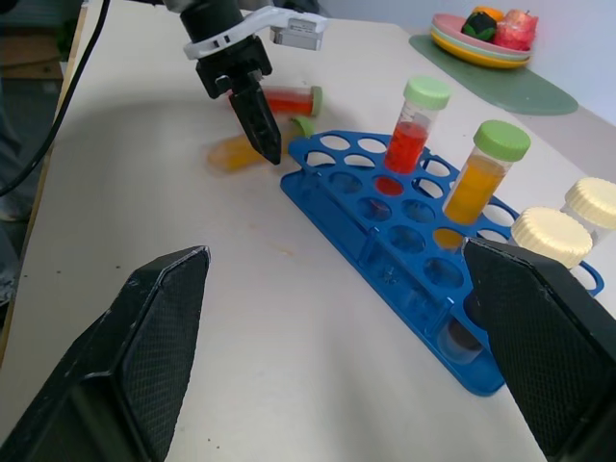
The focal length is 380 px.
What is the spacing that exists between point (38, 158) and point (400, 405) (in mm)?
360

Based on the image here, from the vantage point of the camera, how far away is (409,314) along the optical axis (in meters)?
0.26

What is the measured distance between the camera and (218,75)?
1.041 feet

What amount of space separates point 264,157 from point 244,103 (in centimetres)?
6.7

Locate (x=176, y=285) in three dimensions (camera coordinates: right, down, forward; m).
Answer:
(-0.026, 0.011, 0.077)

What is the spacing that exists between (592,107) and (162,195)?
2.248 feet

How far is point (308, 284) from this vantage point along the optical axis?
28.1cm

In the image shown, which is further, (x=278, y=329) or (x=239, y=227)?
(x=239, y=227)

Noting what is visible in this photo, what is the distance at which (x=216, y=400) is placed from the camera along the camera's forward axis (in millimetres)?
210

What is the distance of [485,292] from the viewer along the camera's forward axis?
91 millimetres

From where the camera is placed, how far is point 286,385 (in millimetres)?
223

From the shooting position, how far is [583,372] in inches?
2.37

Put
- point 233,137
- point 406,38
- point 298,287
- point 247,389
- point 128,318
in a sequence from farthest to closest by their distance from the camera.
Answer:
1. point 406,38
2. point 233,137
3. point 298,287
4. point 247,389
5. point 128,318

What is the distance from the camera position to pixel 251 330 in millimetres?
246

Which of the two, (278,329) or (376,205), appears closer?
(278,329)

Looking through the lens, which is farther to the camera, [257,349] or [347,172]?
[347,172]

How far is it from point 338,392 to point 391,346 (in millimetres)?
51

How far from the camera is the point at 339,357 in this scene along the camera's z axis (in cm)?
24.2

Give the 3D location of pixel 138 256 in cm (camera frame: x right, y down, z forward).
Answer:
(-11.9, 1.9, 27.4)

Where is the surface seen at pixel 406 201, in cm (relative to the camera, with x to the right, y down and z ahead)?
(8.1, -2.2, 29.7)

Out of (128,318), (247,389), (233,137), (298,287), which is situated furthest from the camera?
(233,137)

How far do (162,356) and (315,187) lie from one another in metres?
0.25

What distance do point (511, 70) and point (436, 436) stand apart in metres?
0.71
